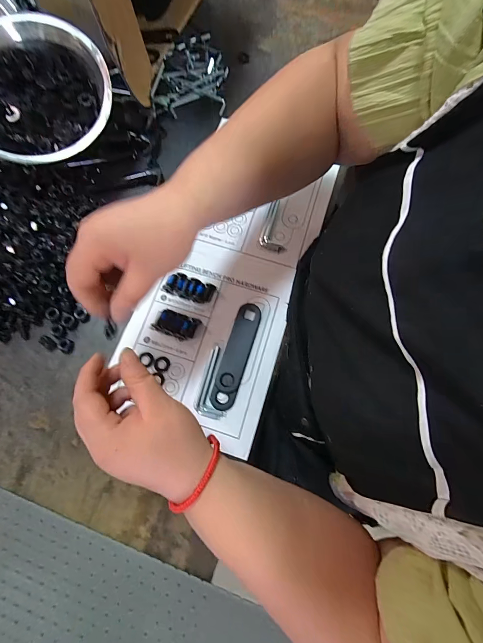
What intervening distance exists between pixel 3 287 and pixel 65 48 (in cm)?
31.9

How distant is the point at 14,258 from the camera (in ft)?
1.092

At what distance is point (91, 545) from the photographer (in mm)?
305

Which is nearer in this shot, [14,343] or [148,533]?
[148,533]

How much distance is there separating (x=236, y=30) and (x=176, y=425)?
0.653 meters

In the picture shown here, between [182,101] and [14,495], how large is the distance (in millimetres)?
581

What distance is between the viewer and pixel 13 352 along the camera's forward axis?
0.346 metres

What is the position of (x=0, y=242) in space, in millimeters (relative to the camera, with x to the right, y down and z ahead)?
(-292, -96, 328)

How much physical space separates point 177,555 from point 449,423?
30.1 centimetres

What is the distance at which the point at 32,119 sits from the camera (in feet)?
1.162

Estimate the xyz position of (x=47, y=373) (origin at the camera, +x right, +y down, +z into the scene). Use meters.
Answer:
(-0.240, 0.062, 0.344)

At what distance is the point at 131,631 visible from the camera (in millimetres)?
294

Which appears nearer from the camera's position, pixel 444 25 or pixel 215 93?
pixel 444 25

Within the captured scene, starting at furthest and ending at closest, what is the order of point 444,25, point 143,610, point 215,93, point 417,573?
point 215,93 > point 143,610 > point 417,573 > point 444,25

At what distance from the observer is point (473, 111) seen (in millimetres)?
169

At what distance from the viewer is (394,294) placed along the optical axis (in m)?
0.186

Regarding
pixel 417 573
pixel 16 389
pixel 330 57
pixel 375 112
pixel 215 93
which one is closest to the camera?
pixel 417 573

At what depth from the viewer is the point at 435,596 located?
19.7 centimetres

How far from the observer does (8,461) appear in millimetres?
317

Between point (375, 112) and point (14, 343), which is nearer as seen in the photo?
point (375, 112)

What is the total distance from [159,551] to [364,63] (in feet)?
1.577

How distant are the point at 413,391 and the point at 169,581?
12.28 inches

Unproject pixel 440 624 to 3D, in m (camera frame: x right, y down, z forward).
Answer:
(0.115, 0.177, 0.188)
